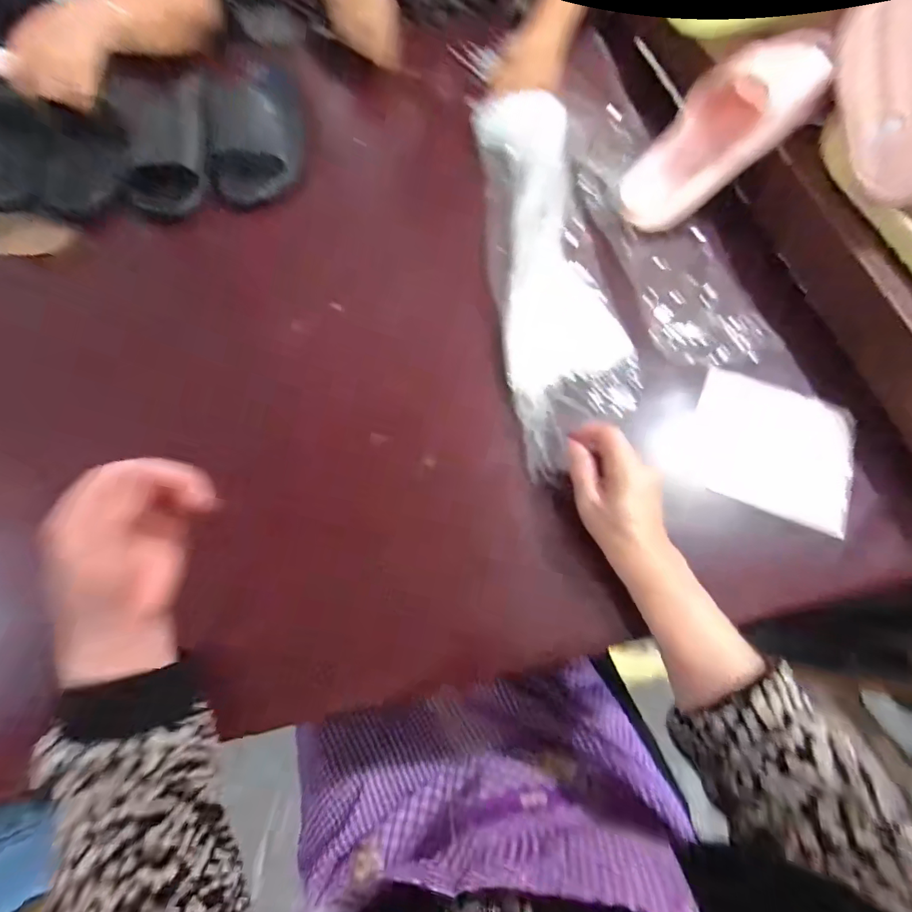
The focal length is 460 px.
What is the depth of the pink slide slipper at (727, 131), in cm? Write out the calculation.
Opposite edges: (620, 208), (829, 37)
Real span across the line of sight ≈ 30.5 cm
Apparent span = √((829 - 620)² + (208 - 37)²) = 270 px
Distance from the camera = focal length · real span / apparent span = 460 · 30.5 / 270 = 52.0 cm
